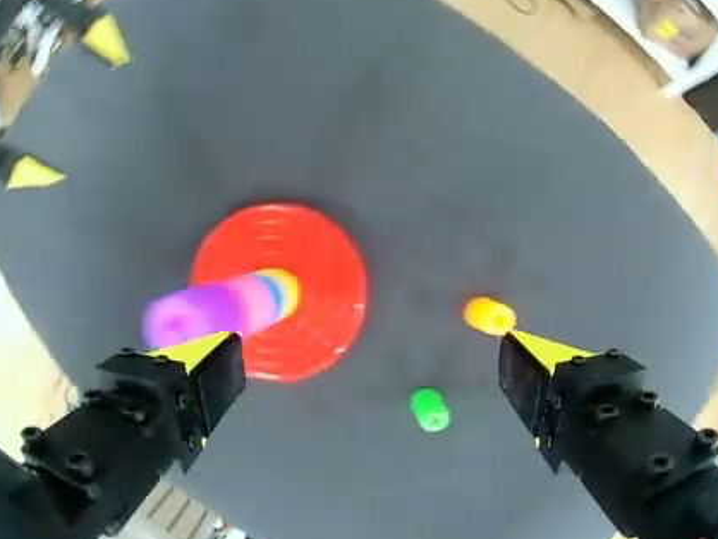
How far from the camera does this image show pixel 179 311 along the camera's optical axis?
0.498 feet

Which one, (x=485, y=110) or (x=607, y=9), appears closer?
(x=485, y=110)

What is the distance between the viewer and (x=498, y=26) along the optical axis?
1.03 m

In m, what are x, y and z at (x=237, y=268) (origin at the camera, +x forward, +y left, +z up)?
(0.326, 0.112, -0.002)

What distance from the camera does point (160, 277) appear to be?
0.35 meters

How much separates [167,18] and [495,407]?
24.16 inches

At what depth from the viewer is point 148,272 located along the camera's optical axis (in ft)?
1.15

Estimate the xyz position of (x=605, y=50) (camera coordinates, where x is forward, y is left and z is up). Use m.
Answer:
(1.017, -1.001, 0.850)

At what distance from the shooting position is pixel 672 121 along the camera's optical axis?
1.02 meters

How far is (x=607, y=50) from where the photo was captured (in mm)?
1016

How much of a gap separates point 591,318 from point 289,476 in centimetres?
38.3

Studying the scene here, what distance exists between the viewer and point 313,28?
0.34m

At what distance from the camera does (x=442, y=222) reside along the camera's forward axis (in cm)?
34.9

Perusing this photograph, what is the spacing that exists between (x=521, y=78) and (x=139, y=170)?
44.8cm

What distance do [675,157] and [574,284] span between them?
136.2cm

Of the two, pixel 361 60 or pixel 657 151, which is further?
pixel 657 151

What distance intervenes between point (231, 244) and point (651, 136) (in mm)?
1554

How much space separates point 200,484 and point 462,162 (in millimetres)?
485

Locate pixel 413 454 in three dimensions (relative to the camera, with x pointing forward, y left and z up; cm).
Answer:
(35.8, -5.4, -20.4)

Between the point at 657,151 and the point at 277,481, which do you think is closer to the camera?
the point at 277,481

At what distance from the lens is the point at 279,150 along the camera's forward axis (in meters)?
0.35

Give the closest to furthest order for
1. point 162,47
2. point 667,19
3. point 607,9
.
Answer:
point 162,47 < point 667,19 < point 607,9

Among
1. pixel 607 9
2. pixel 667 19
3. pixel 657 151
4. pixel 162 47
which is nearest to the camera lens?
pixel 162 47
